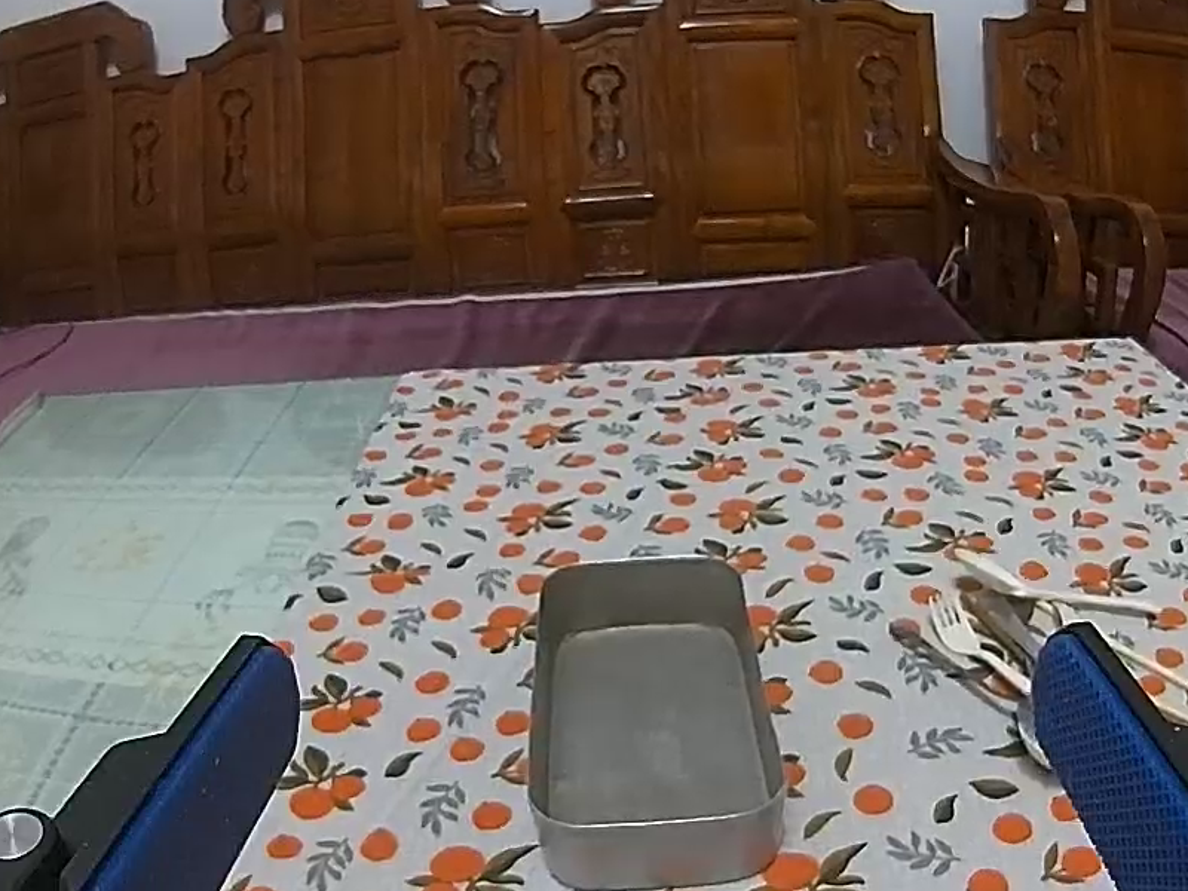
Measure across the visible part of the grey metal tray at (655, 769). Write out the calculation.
Actual size ≈ 13.3 cm
Opposite edges: (533, 729), (770, 716)
Size in the image = √((770 − 533)² + (729 − 716)²) = 237 px
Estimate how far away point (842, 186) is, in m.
1.571
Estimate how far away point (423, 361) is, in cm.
129.7
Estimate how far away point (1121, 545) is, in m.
0.629
